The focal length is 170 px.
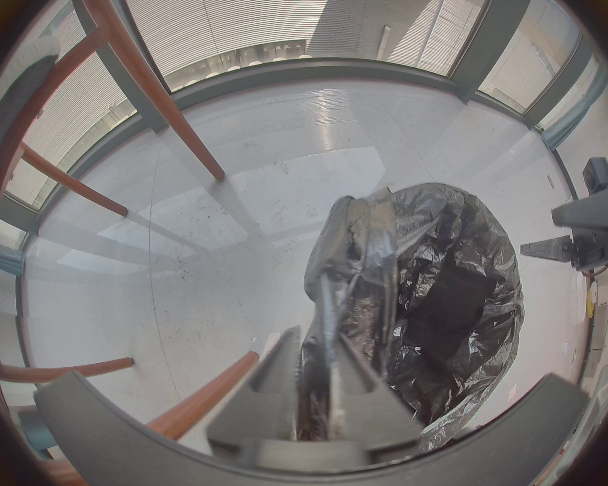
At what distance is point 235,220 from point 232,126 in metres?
0.303

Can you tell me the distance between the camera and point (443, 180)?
1.332 ft

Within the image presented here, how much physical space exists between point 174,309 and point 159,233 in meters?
0.190

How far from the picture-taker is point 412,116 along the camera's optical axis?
0.462 meters

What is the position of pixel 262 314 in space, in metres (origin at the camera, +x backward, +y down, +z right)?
(-0.326, 0.143, -0.083)

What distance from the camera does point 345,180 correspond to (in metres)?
0.391

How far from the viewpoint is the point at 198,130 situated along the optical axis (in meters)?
0.430

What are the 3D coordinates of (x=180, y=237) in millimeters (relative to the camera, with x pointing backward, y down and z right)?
(-358, -12, -291)

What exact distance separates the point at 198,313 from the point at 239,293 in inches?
4.23

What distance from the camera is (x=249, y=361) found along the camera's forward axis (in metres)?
0.269

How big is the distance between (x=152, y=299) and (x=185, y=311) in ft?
0.344

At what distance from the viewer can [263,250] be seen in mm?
353

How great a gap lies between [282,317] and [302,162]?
13.91 inches

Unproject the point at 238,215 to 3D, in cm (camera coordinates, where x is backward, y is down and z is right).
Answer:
(-36.9, -6.1, -14.5)

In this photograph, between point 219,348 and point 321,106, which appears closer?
point 219,348

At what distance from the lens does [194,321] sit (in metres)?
0.320

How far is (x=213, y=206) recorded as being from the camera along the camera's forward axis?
374 mm

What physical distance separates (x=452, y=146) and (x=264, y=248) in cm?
70.6

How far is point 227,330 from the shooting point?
0.318 meters

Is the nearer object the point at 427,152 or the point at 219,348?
the point at 219,348
